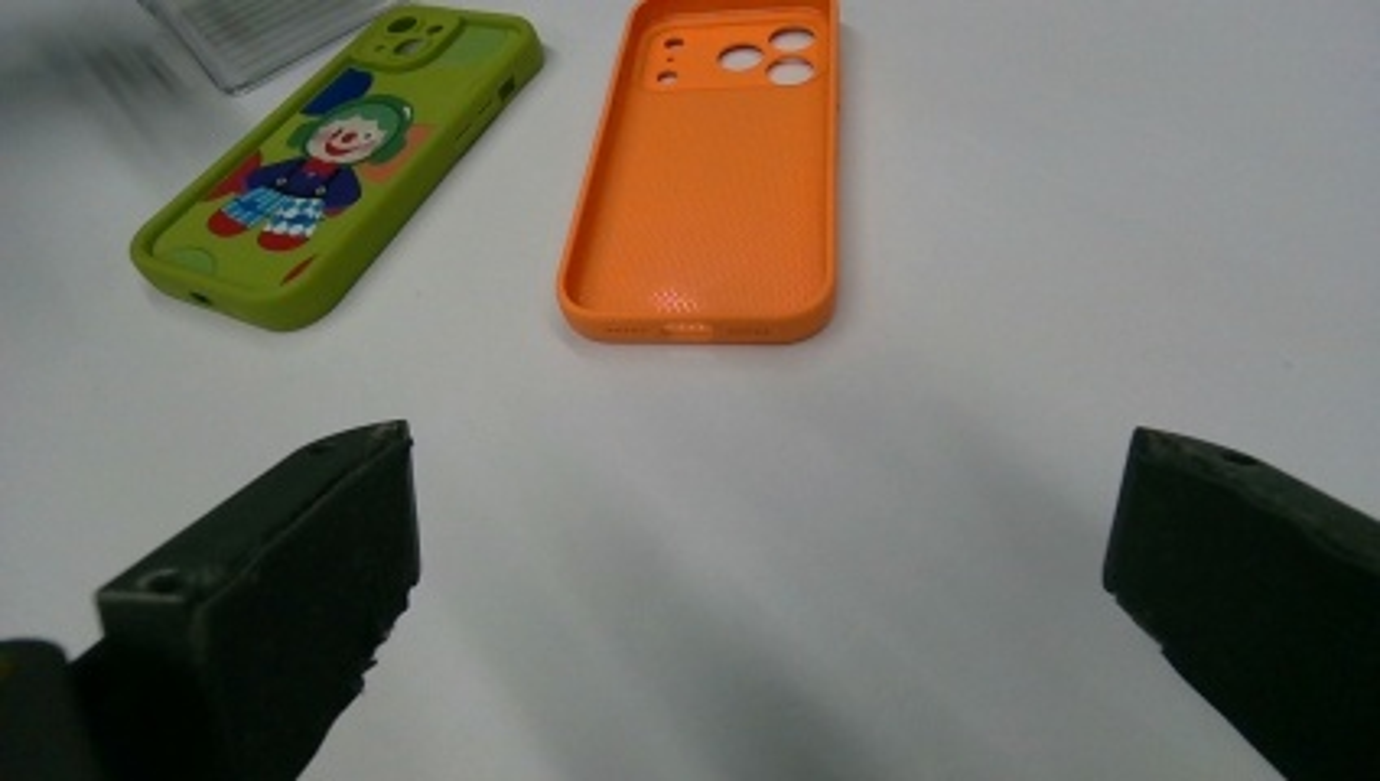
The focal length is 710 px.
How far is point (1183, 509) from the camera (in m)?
0.077
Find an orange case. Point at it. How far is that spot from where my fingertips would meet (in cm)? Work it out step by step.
Where the fingertips would meet: pixel (745, 444), depth ~ 11.2 cm
Orange case: pixel (707, 170), depth ~ 21.7 cm
Ahead = object depth - fingertip depth = 21.7 - 11.2 = 10.5 cm
Right of the fingertips ~ -0.3 cm
Down from the fingertips ~ -7.6 cm
Straight-line distance = sqrt(ahead**2 + right**2 + down**2) = sqrt(10.5**2 + (-0.3)**2 + (-7.6)**2) = 13.0 cm
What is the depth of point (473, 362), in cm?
19.1
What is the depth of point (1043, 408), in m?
0.159
